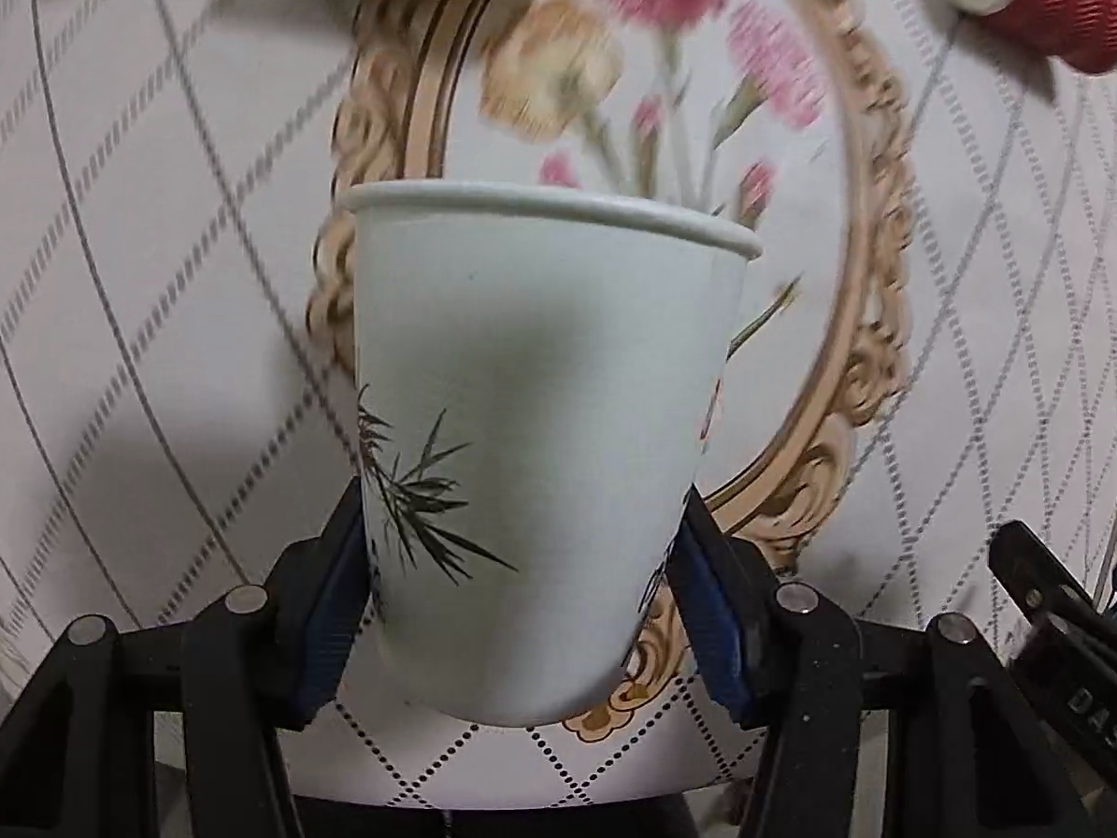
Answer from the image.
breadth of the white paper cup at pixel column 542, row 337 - 5.2 centimeters
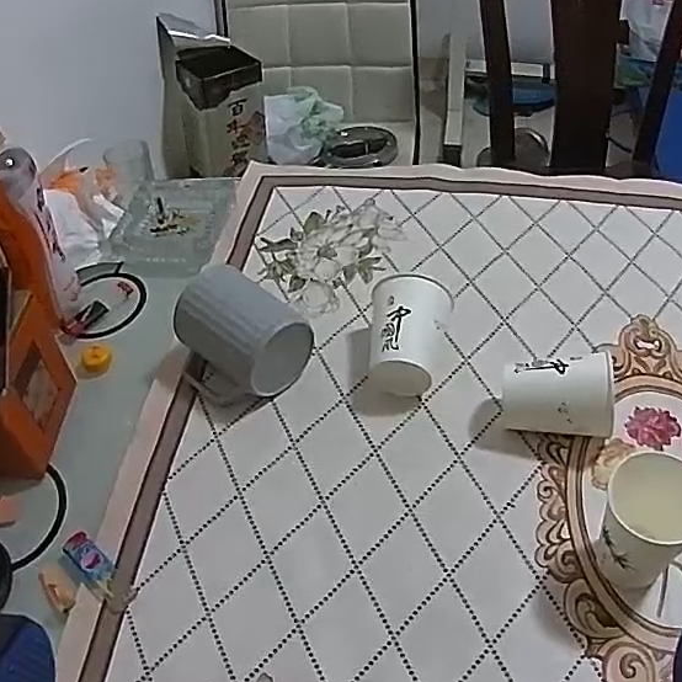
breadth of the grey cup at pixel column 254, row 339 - 8.7 centimeters
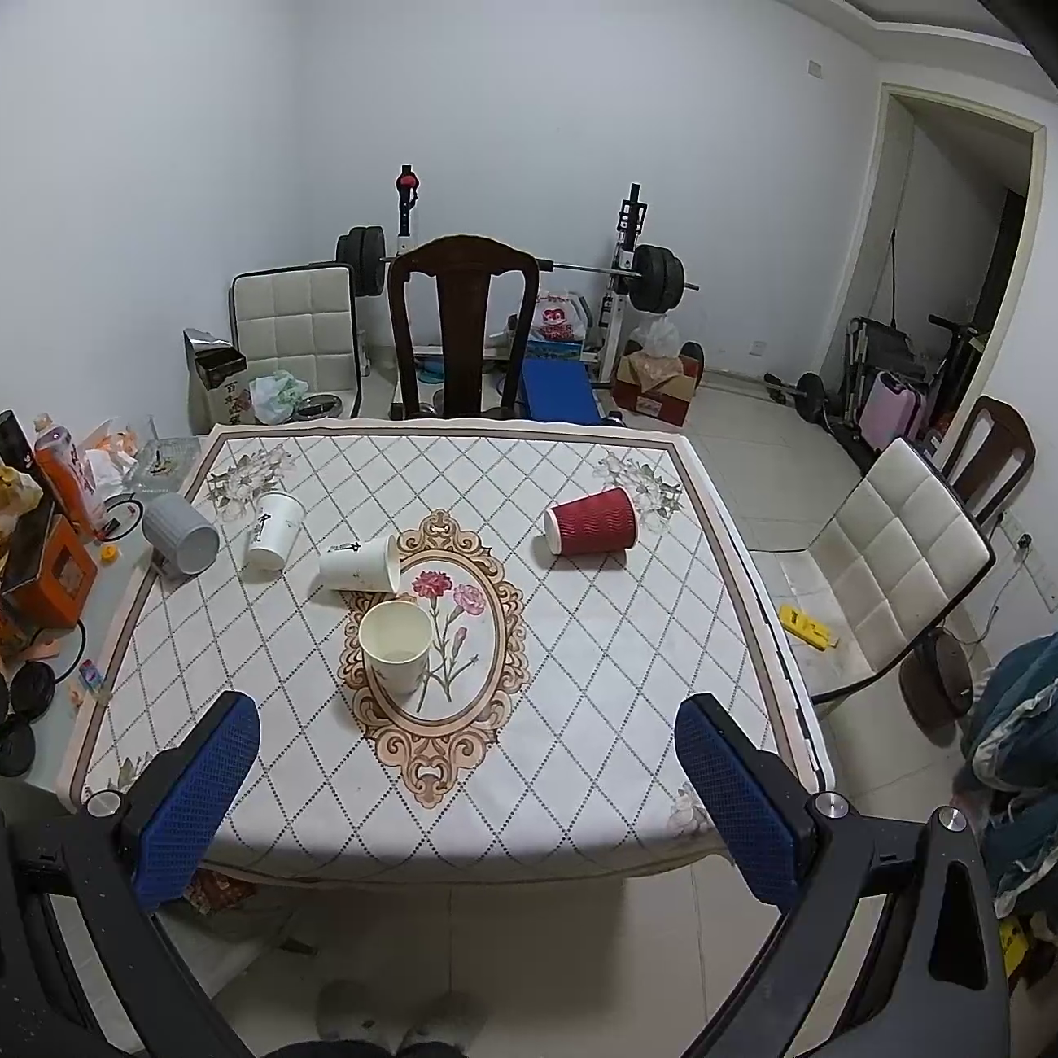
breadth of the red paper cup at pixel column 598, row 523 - 7.5 centimeters
